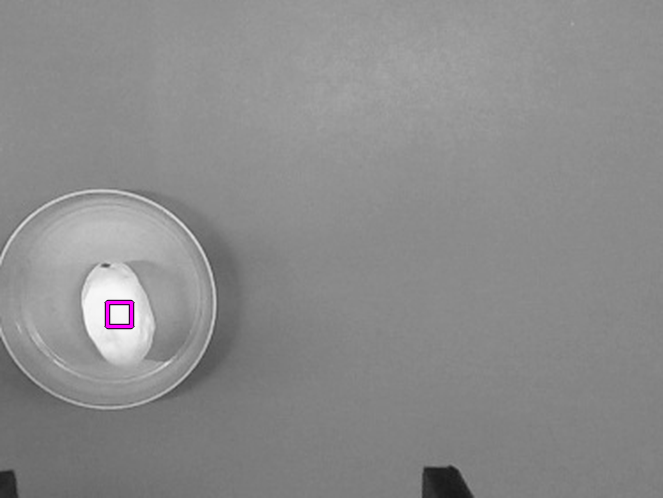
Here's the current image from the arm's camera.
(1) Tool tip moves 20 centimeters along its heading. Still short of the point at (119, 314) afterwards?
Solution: yes
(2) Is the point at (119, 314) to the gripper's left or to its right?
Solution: left
